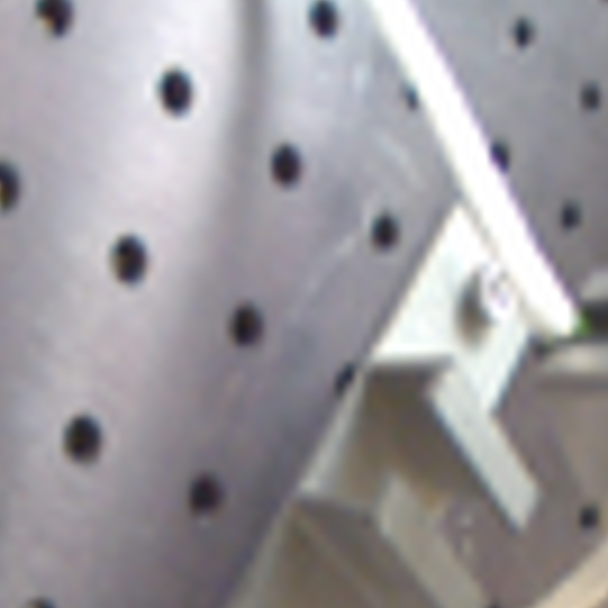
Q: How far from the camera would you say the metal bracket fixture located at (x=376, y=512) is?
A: The camera is 15.8 cm from the metal bracket fixture located at (x=376, y=512).
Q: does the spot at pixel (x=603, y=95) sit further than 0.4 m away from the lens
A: No
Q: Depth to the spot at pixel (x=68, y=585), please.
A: 15.8 cm or so.
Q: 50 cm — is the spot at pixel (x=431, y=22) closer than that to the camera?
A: Yes
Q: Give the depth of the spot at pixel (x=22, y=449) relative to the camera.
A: Close to 15.5 cm.
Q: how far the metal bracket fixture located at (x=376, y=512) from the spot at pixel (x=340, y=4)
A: Straight line: 7.9 cm.
